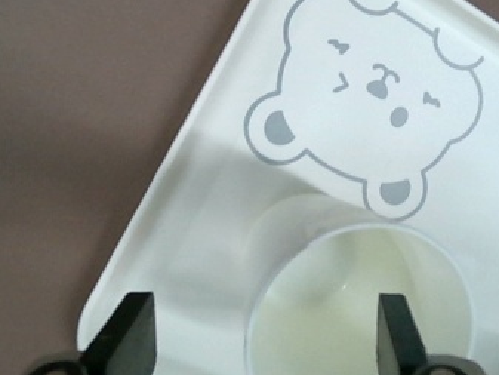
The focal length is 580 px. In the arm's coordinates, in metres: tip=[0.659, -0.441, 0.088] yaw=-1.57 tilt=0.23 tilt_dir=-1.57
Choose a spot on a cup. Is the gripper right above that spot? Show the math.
Cup: at (298, 248)
Where the gripper would land: (256, 316)
Gap right in the image ≈ 0.014 m
Gap up in the image ≈ 0.020 m
Image right, in the arm's axes = (cos(yaw), sin(yaw)) = (cos(-1.57), sin(-1.57)) = (0.001, -1.000)
Image up, in the arm's axes = (-sin(yaw), cos(yaw)) = (1.000, 0.001)
Move = gap right × image right + gap up × image up = 0.014 × (0.001, -1.000) + 0.020 × (1.000, 0.001) = (0.020, -0.014) m
Goal = tip + move = (0.659, -0.441) + (0.020, -0.014) = (0.679, -0.455) m
Length of the move = √(0.020² + (-0.014)²) = 0.024 m
Lined up (within 0.02 m)? 0.024 ≥ 0.02, so no
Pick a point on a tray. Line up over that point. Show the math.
Tray: at (360, 86)
Where the gripper would land: (256, 316)
Gap right in the image ≈ 0.059 m
Gap up in the image ≈ 0.069 m
Image right, in the arm's axes = (cos(yaw), sin(yaw)) = (cos(-1.57), sin(-1.57)) = (0.001, -1.000)
Image up, in the arm's axes = (-sin(yaw), cos(yaw)) = (1.000, 0.001)
Move = gap right × image right + gap up × image up = 0.059 × (0.001, -1.000) + 0.069 × (1.000, 0.001) = (0.069, -0.059) m
Goal = tip + move = (0.659, -0.441) + (0.069, -0.059) = (0.728, -0.500) m
Length of the move = √(0.069² + (-0.059)²) = 0.091 m
Lined up before moving (within 0.02 m)? 0.091 ≥ 0.02, so no
